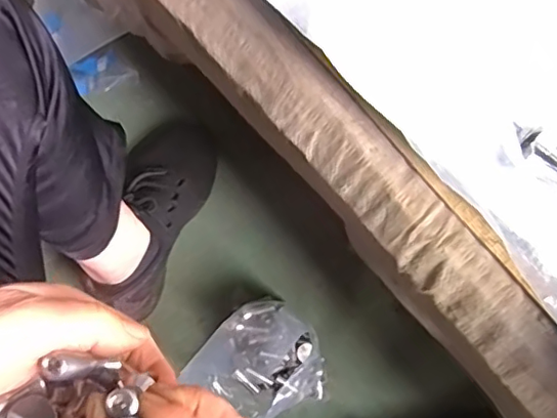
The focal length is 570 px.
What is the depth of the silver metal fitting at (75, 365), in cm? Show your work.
Endpoints: (38, 367), (122, 366)
Real span ≈ 3.5 cm
Apparent span = √((122 − 38)² + (367 − 366)²) = 84 px
Distance = focal length × real span ÷ apparent span = 570 × 3.5 ÷ 84 = 23.8 cm
